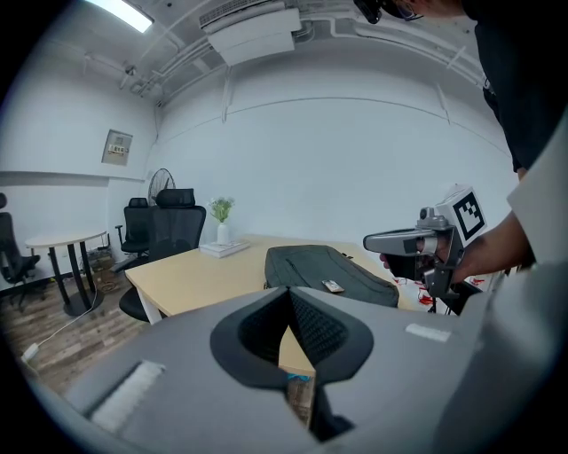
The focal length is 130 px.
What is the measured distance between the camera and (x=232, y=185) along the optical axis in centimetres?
126.5

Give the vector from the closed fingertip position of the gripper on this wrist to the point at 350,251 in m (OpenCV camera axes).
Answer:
(0.412, 0.123, 0.707)

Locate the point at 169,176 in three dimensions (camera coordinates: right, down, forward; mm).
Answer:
(-1174, -481, 1057)

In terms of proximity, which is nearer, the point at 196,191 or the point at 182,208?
the point at 182,208

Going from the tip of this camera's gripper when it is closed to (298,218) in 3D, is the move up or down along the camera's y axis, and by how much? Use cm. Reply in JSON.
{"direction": "up", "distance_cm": 10.4}

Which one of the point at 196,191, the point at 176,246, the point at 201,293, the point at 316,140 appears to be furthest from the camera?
the point at 196,191

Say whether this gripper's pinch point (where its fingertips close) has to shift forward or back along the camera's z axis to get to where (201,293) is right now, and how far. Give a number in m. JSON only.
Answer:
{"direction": "forward", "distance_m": 0.214}

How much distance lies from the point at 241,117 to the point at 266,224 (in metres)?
1.19

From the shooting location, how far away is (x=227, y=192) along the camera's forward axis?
1.28 metres

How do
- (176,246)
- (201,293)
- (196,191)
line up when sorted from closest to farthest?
(201,293) → (176,246) → (196,191)

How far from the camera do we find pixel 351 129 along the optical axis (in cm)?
94.8

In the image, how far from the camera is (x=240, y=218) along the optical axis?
1.27 metres

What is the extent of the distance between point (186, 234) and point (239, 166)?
795mm

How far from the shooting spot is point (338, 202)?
104.4 centimetres

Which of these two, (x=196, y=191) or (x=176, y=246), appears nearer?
(x=176, y=246)

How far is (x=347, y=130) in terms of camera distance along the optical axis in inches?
37.75

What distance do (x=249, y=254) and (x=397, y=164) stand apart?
4.375 feet

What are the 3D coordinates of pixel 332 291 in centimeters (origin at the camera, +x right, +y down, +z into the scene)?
(12.7, 18.2, 33.1)

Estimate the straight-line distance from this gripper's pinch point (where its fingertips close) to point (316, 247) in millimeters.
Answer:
486

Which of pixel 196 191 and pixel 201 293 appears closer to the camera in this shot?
pixel 201 293

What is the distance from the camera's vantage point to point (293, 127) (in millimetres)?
1065

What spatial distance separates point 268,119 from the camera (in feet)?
3.65

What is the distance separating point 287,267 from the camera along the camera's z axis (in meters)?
0.43

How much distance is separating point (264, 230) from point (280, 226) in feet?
0.52

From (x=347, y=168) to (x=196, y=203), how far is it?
1628mm

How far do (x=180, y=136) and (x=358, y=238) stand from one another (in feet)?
8.39

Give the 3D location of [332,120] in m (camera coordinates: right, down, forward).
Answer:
(0.413, -0.928, 0.976)
